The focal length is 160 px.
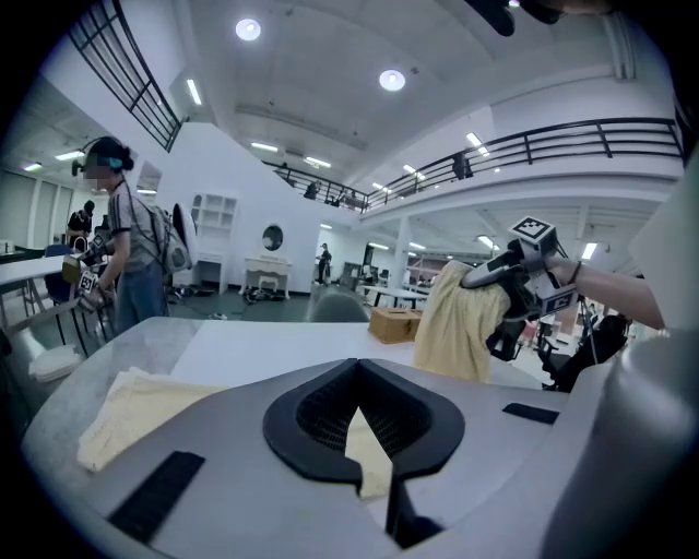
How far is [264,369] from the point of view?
311 millimetres

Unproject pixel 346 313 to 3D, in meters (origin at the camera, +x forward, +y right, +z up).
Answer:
(0.956, -0.053, -0.212)

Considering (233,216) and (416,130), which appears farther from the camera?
(416,130)

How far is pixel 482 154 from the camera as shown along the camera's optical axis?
88.44 inches

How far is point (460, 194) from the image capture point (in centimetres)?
251.3

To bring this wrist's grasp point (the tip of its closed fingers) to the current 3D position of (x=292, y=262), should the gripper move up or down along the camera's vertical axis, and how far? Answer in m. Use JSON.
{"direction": "up", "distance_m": 0.415}

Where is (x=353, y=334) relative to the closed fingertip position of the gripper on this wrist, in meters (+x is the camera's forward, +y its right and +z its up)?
(0.481, -0.017, -0.156)

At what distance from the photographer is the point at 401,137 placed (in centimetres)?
416.6

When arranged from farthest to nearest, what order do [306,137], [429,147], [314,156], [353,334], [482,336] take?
[314,156]
[306,137]
[429,147]
[353,334]
[482,336]

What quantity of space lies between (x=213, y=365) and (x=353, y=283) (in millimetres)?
6204

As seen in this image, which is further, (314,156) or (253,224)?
(314,156)

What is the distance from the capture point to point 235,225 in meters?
2.914

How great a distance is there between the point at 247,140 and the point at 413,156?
7019 mm

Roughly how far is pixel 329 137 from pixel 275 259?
5.394 metres

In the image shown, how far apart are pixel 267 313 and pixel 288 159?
7.567 metres

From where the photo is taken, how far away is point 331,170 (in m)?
7.550

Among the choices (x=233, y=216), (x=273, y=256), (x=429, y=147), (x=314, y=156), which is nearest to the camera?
(x=233, y=216)

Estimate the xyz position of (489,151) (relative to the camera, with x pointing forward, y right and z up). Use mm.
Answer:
(2162, 2573, 2442)

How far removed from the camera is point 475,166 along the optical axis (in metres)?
2.588

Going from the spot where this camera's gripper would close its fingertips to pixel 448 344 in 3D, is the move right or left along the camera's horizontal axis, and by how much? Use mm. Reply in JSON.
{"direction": "right", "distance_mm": 141}

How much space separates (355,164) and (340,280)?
5.405m

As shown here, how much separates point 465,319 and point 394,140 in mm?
6337

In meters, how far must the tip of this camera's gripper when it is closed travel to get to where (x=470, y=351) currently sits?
0.221

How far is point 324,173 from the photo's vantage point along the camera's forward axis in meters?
7.478

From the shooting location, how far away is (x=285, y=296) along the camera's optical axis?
3354 mm

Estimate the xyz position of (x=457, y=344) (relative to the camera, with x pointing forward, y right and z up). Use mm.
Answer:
(232, 163, -108)

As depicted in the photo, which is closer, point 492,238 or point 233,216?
point 233,216
